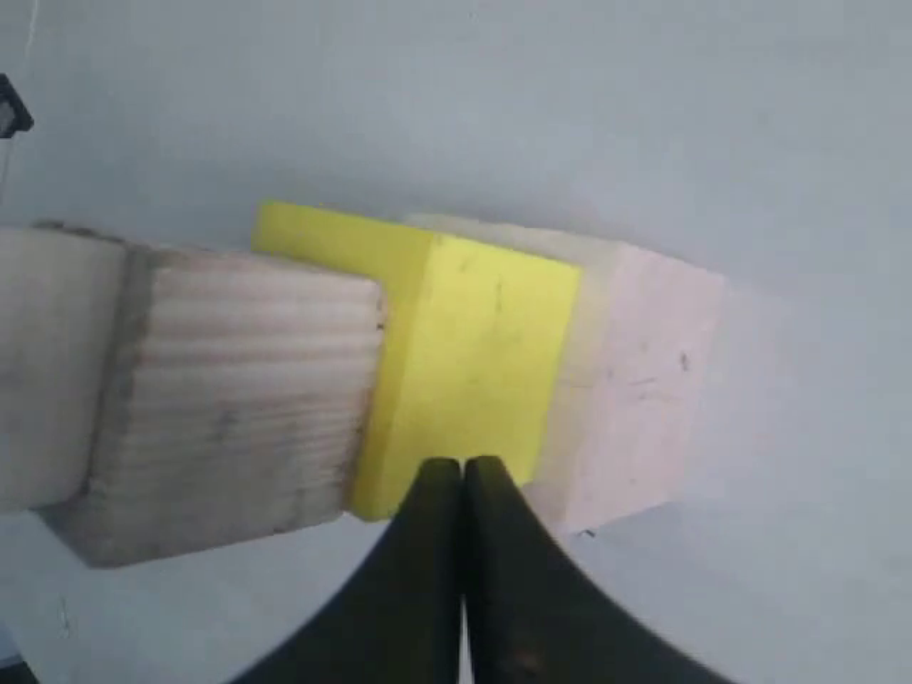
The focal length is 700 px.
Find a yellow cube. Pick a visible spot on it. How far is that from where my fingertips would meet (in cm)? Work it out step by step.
Where the fingertips would meet: at (462, 510), depth ≈ 12.0 cm
Yellow cube: at (479, 312), depth ≈ 15.5 cm
Ahead = object depth - fingertip depth = 15.5 - 12.0 = 3.5 cm
Right of the fingertips ≈ 0.4 cm
Down from the fingertips ≈ -3.4 cm
Distance = sqrt(ahead^2 + right^2 + down^2) = sqrt(3.5^2 + 0.4^2 + (-3.4)^2) = 4.9 cm
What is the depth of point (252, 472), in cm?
12.2
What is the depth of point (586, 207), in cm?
27.6
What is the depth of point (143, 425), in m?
0.107
